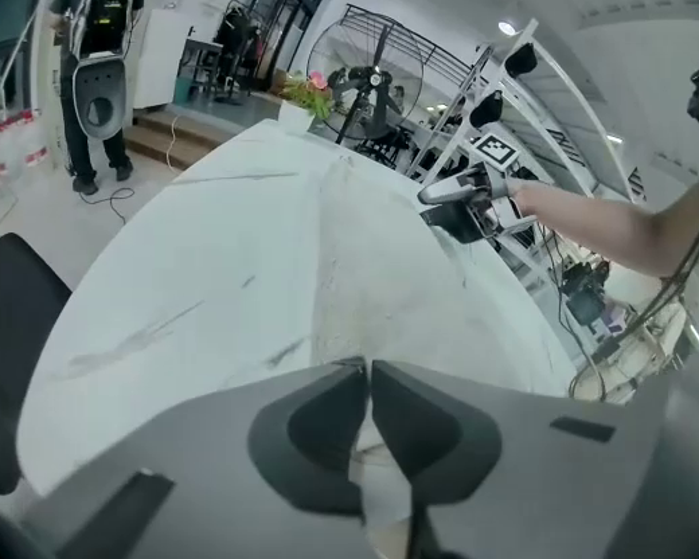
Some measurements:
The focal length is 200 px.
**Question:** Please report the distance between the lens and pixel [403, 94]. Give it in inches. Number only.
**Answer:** 39.2

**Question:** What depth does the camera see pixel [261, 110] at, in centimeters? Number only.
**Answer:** 233.8

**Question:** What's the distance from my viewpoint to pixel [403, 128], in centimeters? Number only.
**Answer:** 203.9

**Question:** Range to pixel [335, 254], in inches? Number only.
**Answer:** 7.6

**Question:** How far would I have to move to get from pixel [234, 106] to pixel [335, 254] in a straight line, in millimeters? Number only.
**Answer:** 3318

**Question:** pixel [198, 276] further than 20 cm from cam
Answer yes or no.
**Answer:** no

